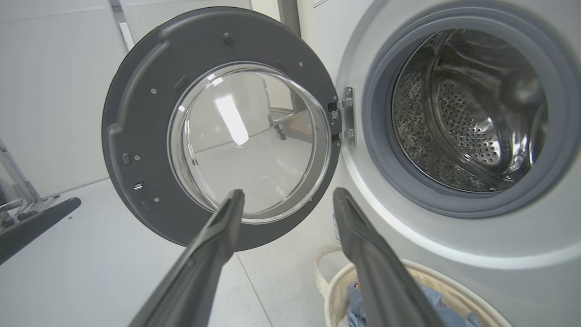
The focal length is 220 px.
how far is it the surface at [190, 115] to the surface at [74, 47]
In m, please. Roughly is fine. 1.68 m
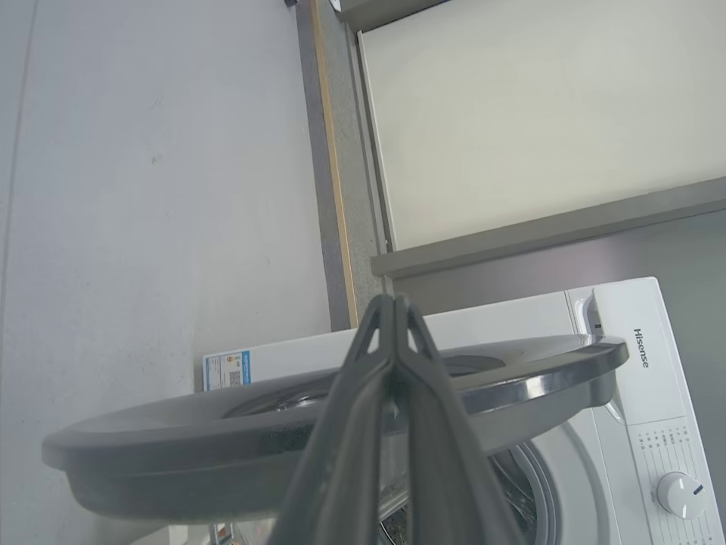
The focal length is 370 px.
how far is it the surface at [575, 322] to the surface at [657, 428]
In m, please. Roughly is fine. 0.18 m
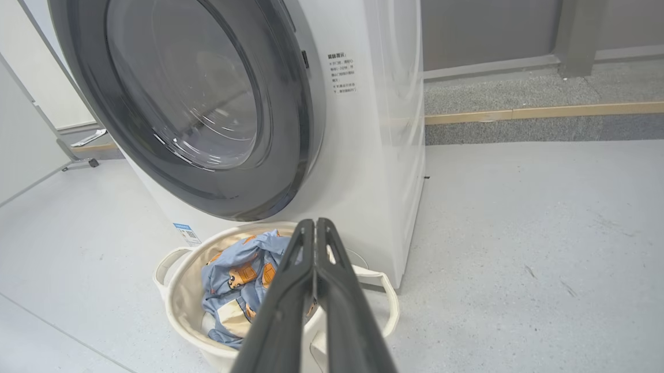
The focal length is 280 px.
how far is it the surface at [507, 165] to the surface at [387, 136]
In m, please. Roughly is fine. 0.64 m
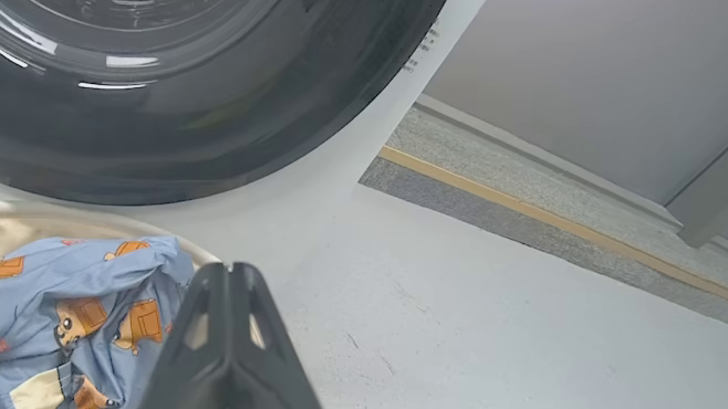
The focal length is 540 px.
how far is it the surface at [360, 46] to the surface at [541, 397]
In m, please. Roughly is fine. 0.80 m
